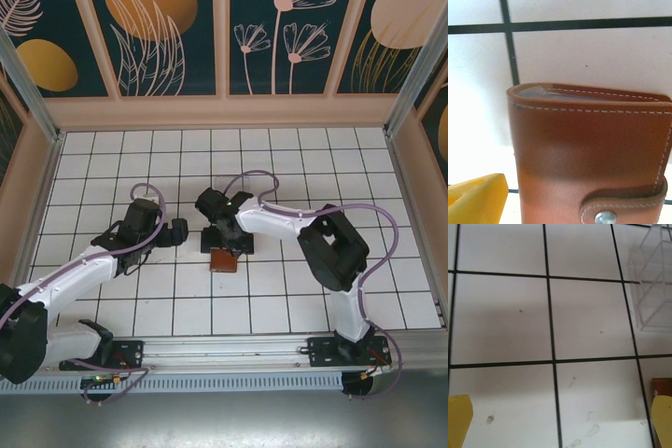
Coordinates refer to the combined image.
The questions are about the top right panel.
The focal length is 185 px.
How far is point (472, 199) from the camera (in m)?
0.068
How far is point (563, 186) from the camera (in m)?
0.081
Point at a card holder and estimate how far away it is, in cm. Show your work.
Pixel: (591, 154)
Edges: (514, 153), (669, 153)
Apparent span = 669 - 514 = 155 px
Real span ≈ 6.8 cm
Depth = focal length * real span / apparent span = 185 * 6.8 / 155 = 8.1 cm
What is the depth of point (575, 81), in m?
0.092
